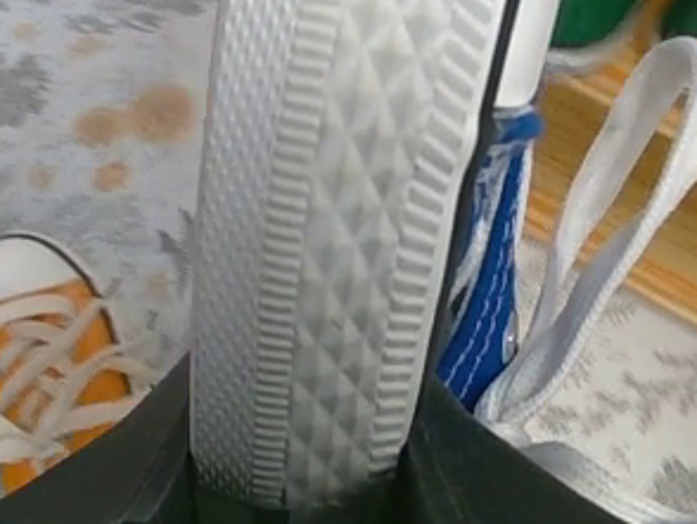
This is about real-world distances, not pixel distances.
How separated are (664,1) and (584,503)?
14.36 inches

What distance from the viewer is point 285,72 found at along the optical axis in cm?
7.9

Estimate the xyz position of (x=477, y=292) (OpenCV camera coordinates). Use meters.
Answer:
(0.018, 0.004, 0.133)

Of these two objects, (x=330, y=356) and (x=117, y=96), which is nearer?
(x=330, y=356)

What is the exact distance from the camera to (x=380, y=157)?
8.1 cm

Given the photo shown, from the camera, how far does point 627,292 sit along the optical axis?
0.545 m

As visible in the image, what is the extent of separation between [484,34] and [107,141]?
0.533 metres

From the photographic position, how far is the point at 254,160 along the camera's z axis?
3.21 inches

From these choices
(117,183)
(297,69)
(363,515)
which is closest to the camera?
(297,69)

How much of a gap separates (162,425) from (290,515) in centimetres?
1.8

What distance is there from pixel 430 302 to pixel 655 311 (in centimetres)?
48.5

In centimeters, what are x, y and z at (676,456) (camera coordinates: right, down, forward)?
(17.8, 10.5, 50.6)

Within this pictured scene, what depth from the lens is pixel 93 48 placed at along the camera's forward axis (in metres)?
0.613

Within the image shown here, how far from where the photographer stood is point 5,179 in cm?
57.0

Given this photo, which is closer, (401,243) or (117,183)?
(401,243)

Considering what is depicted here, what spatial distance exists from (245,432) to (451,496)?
0.022m

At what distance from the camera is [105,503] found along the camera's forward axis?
0.268ft

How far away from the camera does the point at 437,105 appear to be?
0.263 feet

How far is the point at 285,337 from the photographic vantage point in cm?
8.8

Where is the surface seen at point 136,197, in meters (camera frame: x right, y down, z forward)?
(-0.131, -0.040, 0.566)

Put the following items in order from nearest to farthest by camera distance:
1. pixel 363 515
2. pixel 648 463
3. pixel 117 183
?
pixel 363 515 → pixel 648 463 → pixel 117 183

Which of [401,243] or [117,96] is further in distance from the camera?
[117,96]

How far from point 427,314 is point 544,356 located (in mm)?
72
